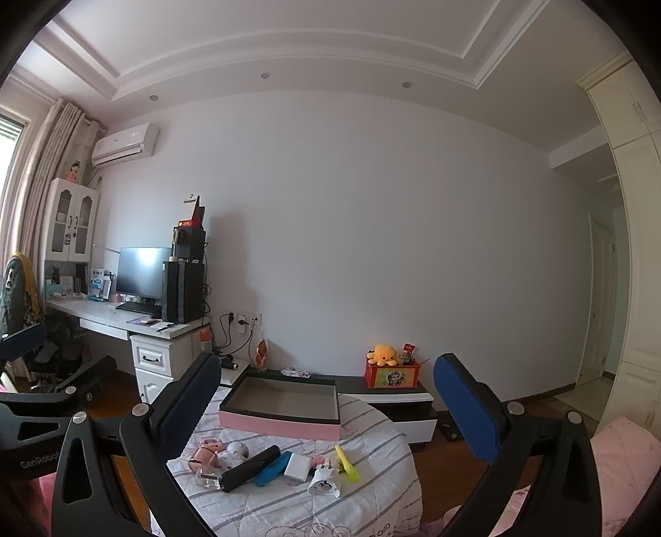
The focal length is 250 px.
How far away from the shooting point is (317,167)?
1.667 meters

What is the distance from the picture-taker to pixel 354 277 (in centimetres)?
166.9

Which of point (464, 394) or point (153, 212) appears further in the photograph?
point (153, 212)

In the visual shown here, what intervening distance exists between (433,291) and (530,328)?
44.09 inches

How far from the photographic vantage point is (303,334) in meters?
1.663

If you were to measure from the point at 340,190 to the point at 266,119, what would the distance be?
85.8 cm

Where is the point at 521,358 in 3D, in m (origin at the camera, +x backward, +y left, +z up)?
(-1.698, -1.754, -0.676)

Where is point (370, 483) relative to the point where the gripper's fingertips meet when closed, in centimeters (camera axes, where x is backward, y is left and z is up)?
(-21.8, -8.0, -32.2)

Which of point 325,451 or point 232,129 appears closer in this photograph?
point 325,451

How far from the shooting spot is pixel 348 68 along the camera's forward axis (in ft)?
4.405

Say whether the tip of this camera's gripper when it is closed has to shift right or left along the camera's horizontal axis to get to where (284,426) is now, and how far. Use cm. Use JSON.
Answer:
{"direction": "left", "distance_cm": 9.0}

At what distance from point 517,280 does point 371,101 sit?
6.281 feet

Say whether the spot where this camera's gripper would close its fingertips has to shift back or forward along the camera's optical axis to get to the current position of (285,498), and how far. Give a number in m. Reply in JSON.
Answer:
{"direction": "forward", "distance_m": 0.171}

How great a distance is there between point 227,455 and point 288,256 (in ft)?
4.583

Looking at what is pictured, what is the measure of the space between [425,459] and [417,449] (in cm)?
10.0

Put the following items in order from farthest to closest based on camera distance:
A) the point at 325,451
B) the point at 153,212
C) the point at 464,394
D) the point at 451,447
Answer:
the point at 153,212 > the point at 451,447 > the point at 325,451 > the point at 464,394

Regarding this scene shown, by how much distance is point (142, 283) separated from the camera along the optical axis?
1.473m

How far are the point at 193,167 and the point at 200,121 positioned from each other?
0.476 m

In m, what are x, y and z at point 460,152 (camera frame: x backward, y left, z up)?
(-1.681, -1.115, 1.076)

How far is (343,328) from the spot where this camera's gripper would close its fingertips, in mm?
1565

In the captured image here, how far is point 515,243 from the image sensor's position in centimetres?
169.6

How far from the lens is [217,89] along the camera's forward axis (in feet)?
5.041

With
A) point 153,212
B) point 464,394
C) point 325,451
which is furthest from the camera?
point 153,212

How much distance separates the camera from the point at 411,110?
5.483 feet

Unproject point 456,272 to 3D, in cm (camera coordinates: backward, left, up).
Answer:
(-168.5, -95.7, 7.4)

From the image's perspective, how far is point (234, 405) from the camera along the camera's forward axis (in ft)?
1.877
